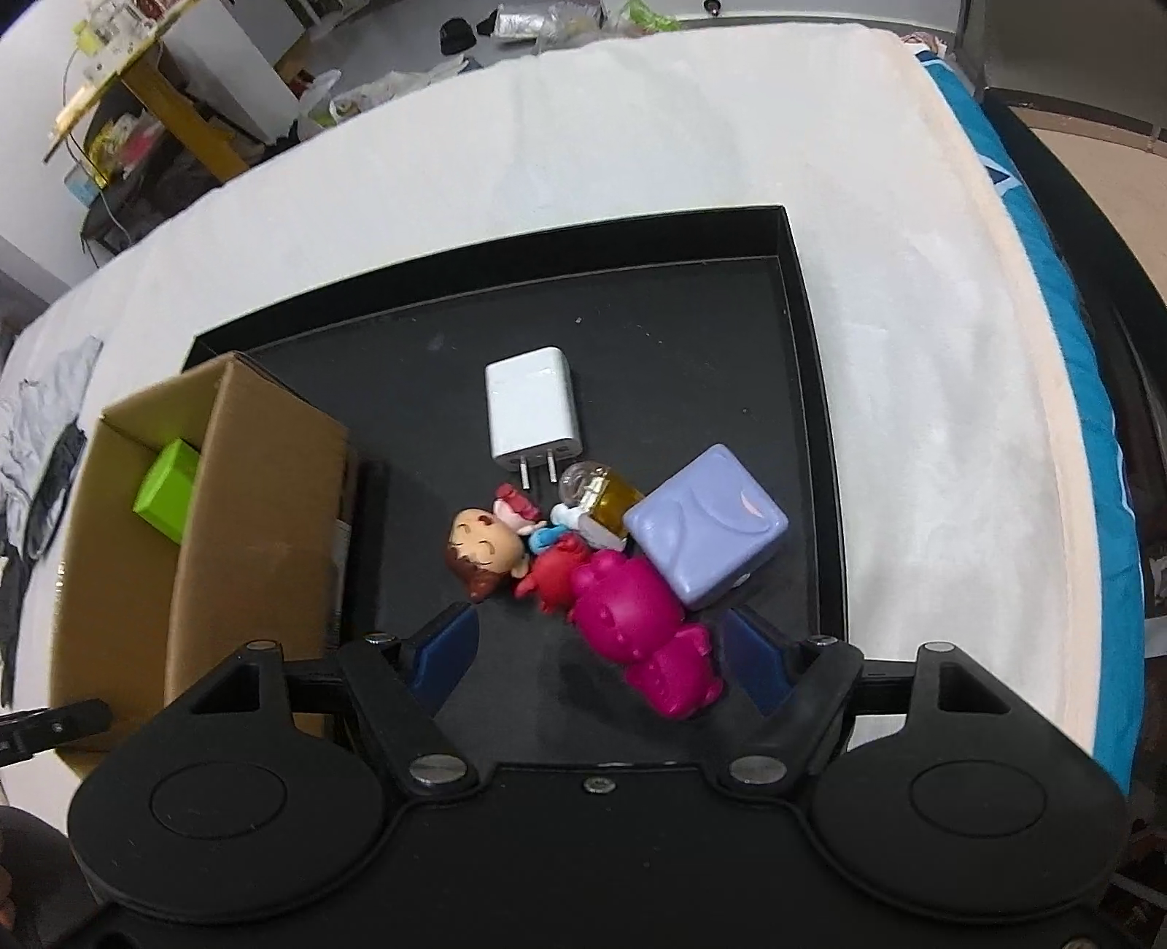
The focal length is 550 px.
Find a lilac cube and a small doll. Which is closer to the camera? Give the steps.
Lilac cube: pixel (708, 537), depth ≈ 17.0 cm
Small doll: pixel (491, 550), depth ≈ 20.3 cm
Compare the depths: 17.0 < 20.3
Answer: lilac cube
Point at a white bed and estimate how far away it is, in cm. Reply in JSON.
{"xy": [912, 293], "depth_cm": 21.7}
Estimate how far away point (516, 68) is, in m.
0.368
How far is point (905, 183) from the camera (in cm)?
23.4
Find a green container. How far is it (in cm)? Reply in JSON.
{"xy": [166, 491], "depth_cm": 21.9}
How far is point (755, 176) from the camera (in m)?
0.263
